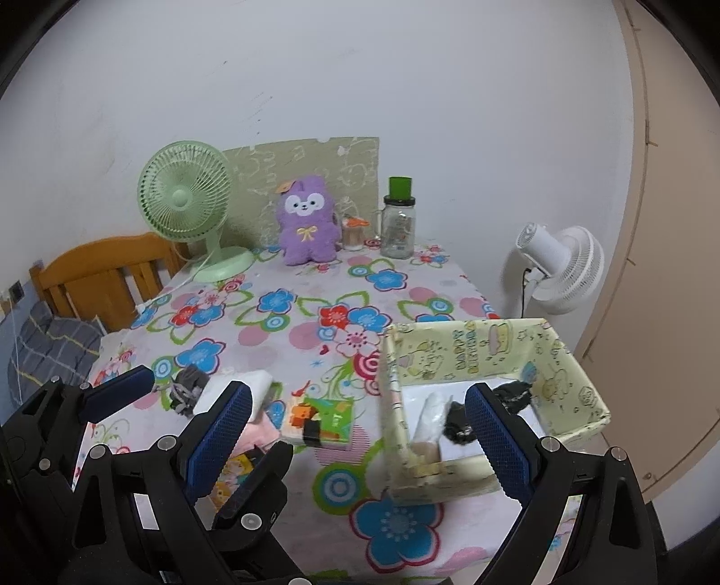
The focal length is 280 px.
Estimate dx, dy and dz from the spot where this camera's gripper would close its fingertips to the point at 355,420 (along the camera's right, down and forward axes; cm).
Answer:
(-0.3, 8.9, 16.4)

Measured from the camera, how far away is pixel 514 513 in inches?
7.11

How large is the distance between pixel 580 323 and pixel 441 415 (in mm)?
1262

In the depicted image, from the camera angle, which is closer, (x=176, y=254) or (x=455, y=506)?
(x=455, y=506)

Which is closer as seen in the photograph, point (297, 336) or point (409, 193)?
point (297, 336)

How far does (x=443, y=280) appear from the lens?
1.820ft

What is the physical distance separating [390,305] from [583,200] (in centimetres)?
89.2

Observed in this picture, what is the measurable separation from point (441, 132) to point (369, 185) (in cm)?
24.9

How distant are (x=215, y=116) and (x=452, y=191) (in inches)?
26.64

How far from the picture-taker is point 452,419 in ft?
0.810

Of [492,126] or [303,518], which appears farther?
[492,126]

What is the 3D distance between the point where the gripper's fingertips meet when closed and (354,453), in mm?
171

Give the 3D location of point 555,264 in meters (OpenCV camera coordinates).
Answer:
(0.561, -0.124, 0.632)

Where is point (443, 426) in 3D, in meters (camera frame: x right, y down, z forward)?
(0.084, 0.117, 0.248)

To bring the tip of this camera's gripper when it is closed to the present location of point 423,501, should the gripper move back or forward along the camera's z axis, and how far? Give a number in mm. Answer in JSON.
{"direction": "forward", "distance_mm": 54}

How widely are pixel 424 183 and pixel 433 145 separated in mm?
112

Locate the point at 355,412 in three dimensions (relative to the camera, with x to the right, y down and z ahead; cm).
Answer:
(-0.3, 11.9, 30.2)

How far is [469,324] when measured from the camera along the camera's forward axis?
27.4cm

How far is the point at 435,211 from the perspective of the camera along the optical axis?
0.729 meters

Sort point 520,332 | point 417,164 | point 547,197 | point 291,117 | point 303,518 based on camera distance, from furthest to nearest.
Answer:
1. point 547,197
2. point 417,164
3. point 291,117
4. point 520,332
5. point 303,518

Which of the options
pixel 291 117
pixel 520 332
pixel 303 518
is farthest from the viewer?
pixel 291 117

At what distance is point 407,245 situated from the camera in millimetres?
622

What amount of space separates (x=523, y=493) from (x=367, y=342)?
0.346 m

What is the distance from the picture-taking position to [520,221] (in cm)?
75.3

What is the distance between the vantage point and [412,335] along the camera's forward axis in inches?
10.86

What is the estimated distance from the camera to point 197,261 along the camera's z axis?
62.4 centimetres

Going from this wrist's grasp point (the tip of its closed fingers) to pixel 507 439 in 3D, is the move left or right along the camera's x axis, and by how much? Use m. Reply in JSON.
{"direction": "right", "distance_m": 0.047}
